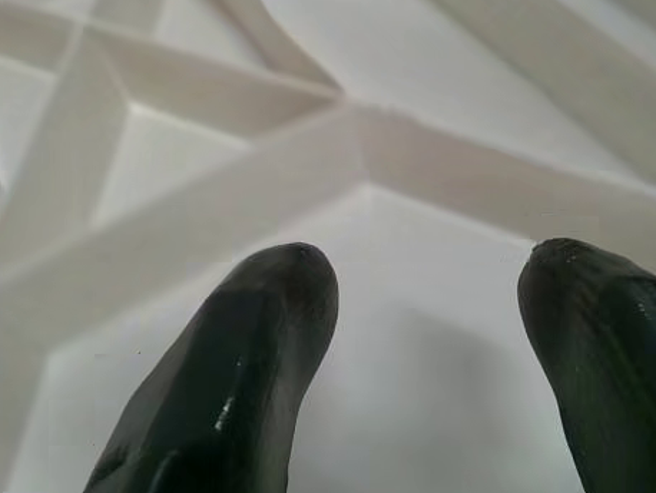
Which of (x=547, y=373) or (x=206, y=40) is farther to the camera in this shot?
(x=206, y=40)

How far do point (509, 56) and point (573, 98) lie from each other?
0.081 feet

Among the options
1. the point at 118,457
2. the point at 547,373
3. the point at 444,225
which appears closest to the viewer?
the point at 118,457

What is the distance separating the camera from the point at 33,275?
12.9cm

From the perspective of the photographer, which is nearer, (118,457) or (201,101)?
(118,457)

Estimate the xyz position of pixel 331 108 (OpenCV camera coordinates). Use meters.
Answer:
(0.001, -0.033, 0.141)

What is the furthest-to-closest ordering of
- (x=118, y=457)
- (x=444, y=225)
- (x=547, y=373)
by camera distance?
(x=444, y=225) > (x=547, y=373) > (x=118, y=457)

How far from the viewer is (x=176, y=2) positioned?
0.20m

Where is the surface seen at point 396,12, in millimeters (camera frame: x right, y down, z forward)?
(22, -74, 182)

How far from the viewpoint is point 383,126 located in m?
0.14

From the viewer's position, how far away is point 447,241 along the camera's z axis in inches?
5.53

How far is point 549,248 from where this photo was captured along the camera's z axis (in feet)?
0.28

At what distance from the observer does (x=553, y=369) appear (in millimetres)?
84

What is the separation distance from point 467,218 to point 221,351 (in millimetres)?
92

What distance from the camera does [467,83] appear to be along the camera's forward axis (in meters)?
0.16

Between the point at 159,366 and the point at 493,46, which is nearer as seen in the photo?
the point at 159,366

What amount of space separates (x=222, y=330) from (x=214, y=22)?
14.6cm

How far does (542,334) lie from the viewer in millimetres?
85

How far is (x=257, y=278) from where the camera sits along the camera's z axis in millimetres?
79

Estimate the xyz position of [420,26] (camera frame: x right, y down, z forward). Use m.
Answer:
(0.029, -0.068, 0.178)

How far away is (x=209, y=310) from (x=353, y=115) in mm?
78

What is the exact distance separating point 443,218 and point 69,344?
93mm

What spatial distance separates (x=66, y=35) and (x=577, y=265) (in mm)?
156
